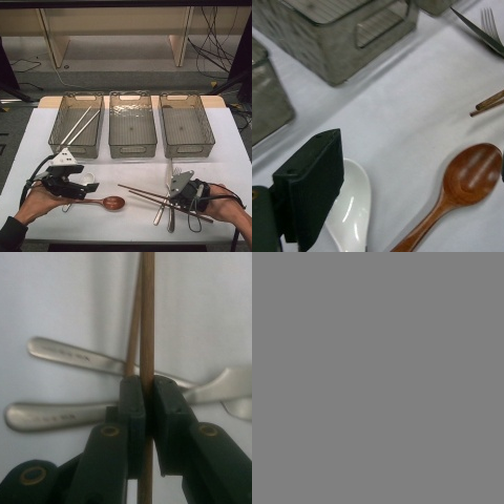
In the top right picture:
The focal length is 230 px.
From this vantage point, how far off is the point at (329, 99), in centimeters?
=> roughly 24.4 centimeters
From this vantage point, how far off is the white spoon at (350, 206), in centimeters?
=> roughly 18.9 centimeters
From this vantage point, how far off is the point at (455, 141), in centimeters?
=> roughly 22.0 centimeters
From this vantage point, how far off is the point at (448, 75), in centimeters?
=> roughly 26.4 centimeters
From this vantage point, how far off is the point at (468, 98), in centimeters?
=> roughly 24.7 centimeters
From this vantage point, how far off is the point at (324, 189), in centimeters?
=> roughly 8.3 centimeters
